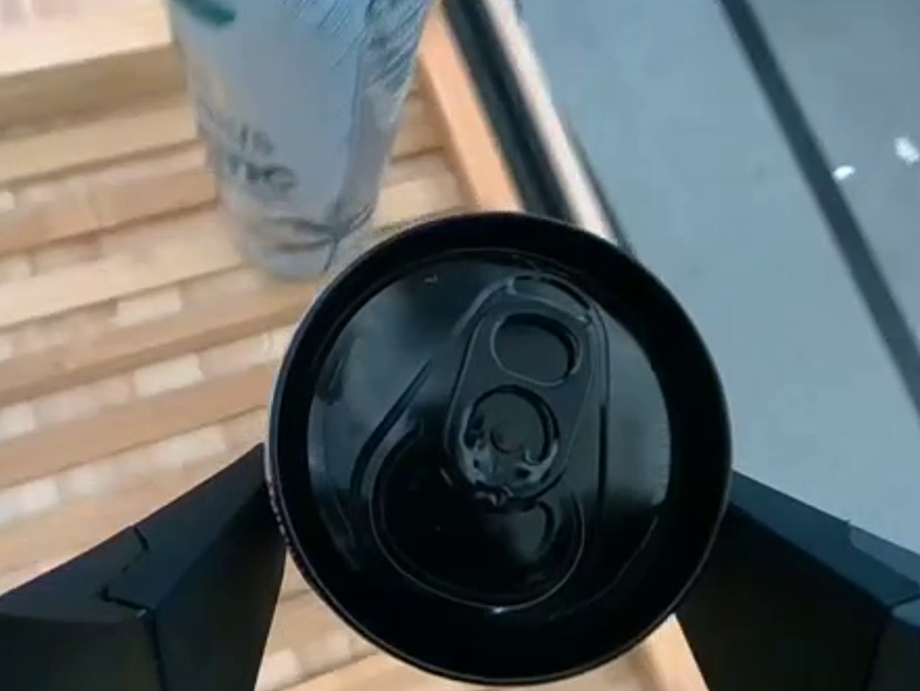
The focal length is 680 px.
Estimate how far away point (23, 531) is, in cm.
22.4
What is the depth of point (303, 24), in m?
0.121
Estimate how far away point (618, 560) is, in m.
0.087
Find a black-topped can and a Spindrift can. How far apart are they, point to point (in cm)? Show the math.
Black-topped can: at (497, 418), depth ≈ 8.5 cm
Spindrift can: at (299, 40), depth ≈ 12.5 cm
Gap across the image ≈ 7.3 cm
Depth gap = 12.5 − 8.5 = 4.0 cm
Total distance = √(gap across the image² + depth gap²) = √(7.3² + 4.0²) = 8.3 cm
